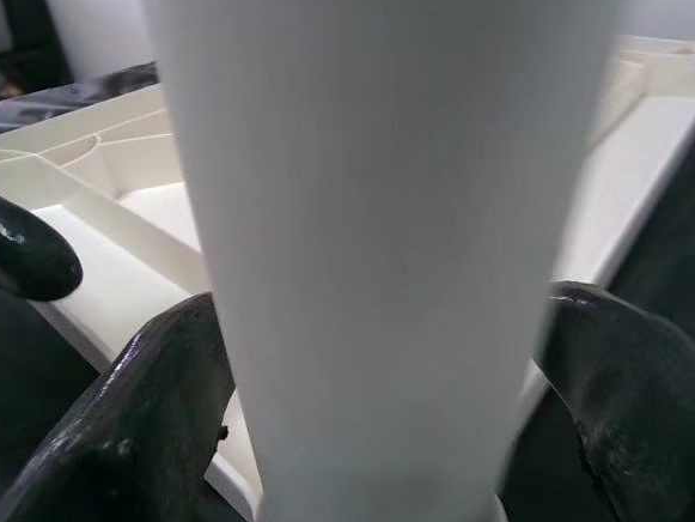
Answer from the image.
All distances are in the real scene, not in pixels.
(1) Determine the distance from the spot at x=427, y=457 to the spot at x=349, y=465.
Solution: Around 10 mm
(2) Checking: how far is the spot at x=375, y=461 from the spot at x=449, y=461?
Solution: Around 11 mm
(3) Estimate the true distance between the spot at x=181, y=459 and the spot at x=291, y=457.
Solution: Around 15 mm
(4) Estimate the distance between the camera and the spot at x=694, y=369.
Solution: Around 61 mm
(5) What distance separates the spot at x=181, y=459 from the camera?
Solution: Around 65 mm
